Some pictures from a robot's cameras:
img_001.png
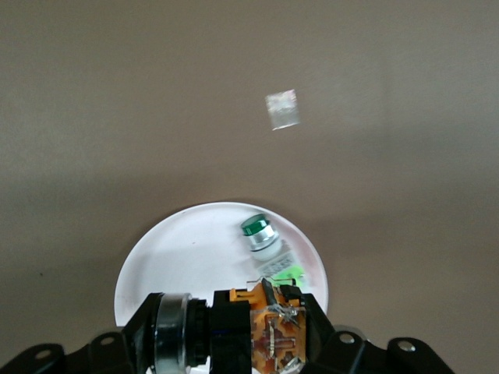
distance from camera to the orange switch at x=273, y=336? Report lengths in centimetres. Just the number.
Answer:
12.8
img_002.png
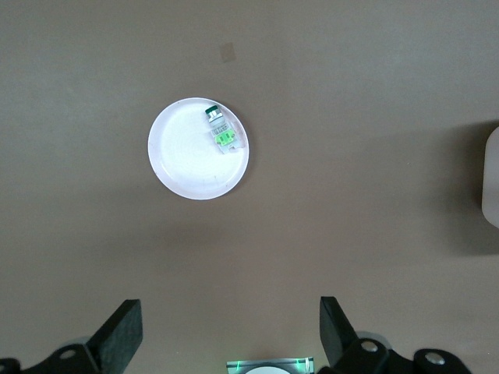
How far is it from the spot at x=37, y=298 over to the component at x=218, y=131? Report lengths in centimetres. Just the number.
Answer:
55.1
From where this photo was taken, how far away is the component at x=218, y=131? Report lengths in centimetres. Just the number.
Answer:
52.4
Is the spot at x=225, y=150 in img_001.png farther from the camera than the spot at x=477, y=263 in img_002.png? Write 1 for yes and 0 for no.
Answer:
0
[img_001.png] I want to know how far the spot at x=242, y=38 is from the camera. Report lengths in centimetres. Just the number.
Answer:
24.8
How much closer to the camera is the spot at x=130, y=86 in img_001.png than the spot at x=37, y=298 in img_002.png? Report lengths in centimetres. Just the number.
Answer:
41.5
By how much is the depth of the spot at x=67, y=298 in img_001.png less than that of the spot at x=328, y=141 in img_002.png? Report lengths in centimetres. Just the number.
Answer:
28.6
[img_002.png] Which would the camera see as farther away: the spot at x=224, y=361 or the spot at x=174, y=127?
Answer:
spot at x=224, y=361
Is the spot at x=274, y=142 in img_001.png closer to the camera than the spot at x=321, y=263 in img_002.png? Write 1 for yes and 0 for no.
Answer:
1
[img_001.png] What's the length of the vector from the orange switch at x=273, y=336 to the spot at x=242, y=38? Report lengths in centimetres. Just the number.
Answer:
22.3
